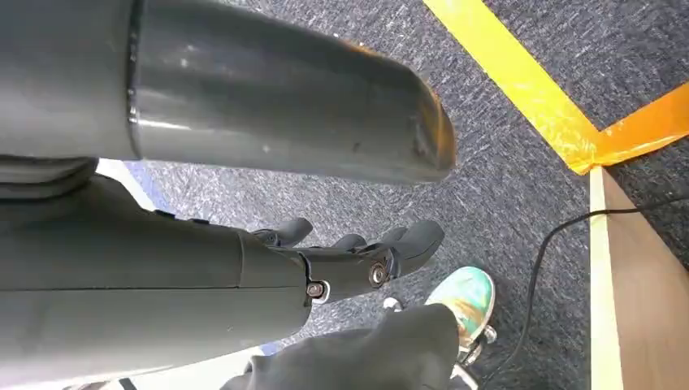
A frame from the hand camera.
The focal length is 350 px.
Which one is closer to the lens, point [579, 300] or point [669, 123], in this image? point [669, 123]
Point [374, 228] vs point [560, 16], which is nearer the lens? point [560, 16]
Of point [537, 156] and point [504, 268], which lies nearer to the camera? point [537, 156]
How far away does point [524, 148] sit from the point where this was shot (cm)? Digits only. 62.8
Based on this photo, what's the distance between point [504, 268] and point [374, 228] (cm)? Digits only. 30.3
